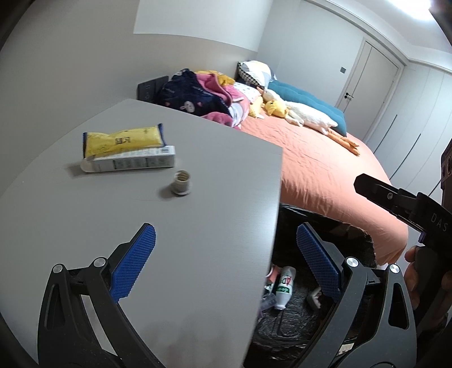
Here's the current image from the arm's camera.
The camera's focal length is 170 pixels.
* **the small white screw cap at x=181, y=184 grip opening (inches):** 1.1
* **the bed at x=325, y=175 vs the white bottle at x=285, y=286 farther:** bed
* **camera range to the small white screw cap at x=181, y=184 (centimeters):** 23.7
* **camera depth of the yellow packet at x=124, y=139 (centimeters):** 23.3
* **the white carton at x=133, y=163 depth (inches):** 9.8
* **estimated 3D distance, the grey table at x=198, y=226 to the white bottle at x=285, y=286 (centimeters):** 36.8
